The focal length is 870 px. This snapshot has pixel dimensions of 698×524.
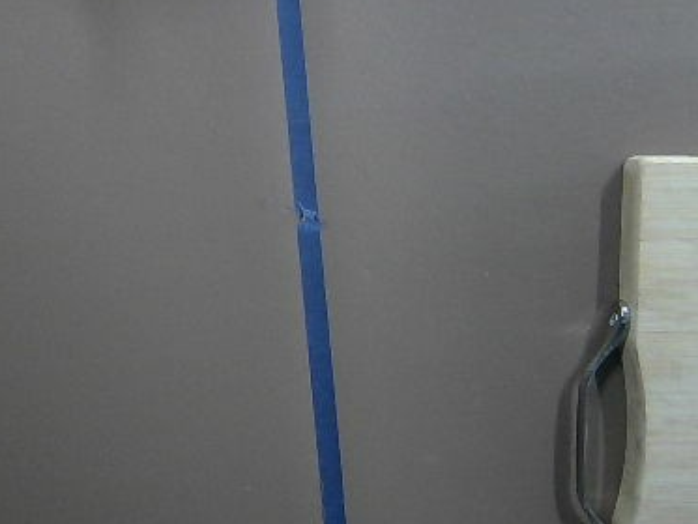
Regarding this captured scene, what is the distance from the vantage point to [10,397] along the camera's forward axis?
37.1cm

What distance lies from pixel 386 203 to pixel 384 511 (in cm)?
13.5

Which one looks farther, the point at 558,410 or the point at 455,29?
the point at 558,410

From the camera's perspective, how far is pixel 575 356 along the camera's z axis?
392 millimetres

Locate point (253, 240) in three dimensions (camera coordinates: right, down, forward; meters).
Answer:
(-0.041, -0.009, 0.373)

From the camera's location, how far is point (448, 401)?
0.389 metres

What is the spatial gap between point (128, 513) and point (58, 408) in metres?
0.055

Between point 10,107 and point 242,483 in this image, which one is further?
point 242,483

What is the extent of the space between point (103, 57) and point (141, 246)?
8.2 cm

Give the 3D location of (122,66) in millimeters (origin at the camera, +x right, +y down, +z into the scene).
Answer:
(-96, -83, 358)

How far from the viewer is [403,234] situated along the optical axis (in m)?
0.379

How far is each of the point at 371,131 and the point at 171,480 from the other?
0.571 ft

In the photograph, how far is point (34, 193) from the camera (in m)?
0.361

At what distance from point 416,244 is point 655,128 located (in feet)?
0.375

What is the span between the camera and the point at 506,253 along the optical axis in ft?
1.259

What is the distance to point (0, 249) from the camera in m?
0.363

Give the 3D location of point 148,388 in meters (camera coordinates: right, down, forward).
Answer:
(-0.087, 0.055, 0.376)

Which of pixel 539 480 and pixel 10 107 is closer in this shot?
pixel 10 107

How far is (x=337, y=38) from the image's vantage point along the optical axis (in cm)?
36.6

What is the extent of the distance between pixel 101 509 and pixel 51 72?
191mm

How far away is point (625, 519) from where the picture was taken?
0.390m
